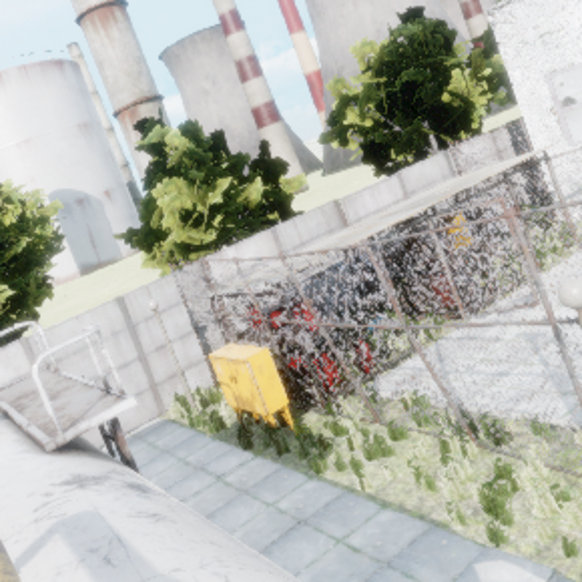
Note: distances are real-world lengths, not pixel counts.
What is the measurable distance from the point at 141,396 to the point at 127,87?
54104 mm

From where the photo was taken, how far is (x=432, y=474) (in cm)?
1130

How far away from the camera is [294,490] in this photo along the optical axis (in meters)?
12.3

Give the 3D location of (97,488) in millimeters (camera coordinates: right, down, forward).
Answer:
(-1468, 1462, 4795)

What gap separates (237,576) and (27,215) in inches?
797

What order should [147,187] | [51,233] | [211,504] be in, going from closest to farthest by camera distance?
1. [211,504]
2. [147,187]
3. [51,233]

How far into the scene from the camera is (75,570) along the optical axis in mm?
3424

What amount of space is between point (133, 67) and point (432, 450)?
62227 millimetres

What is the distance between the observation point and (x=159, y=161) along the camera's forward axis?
74.5ft

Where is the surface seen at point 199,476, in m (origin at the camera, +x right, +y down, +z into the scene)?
(-2.05, 3.94, 14.09)

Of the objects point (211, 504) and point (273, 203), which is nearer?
point (211, 504)

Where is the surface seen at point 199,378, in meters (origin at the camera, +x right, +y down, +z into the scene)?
(-2.89, 2.60, 19.71)

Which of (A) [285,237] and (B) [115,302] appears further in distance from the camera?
(A) [285,237]

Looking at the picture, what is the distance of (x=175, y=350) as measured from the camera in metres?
19.2

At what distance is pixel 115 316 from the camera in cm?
1815

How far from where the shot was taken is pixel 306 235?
22077mm

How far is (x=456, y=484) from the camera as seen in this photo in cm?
1028

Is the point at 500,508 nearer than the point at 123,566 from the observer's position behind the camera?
No

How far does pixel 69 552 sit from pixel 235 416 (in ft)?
43.7

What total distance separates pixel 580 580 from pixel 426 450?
13.1ft

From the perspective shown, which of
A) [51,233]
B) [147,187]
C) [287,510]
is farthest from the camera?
[51,233]

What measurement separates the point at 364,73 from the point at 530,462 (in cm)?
2314

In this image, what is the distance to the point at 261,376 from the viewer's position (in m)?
14.0
